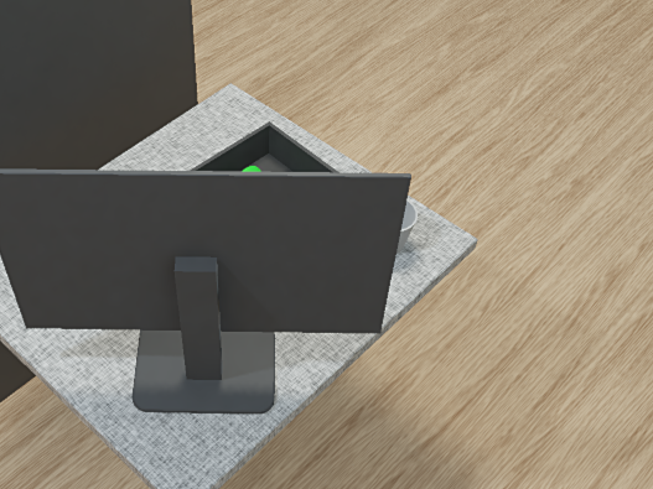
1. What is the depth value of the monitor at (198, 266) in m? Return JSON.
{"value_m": 1.14}
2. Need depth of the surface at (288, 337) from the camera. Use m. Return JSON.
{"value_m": 1.41}
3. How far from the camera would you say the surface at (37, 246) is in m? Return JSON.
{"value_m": 1.12}
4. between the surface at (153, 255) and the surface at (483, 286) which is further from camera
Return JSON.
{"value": "surface at (483, 286)"}
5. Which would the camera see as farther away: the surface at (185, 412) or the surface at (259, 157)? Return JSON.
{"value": "surface at (259, 157)"}
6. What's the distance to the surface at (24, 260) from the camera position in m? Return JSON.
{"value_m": 1.14}
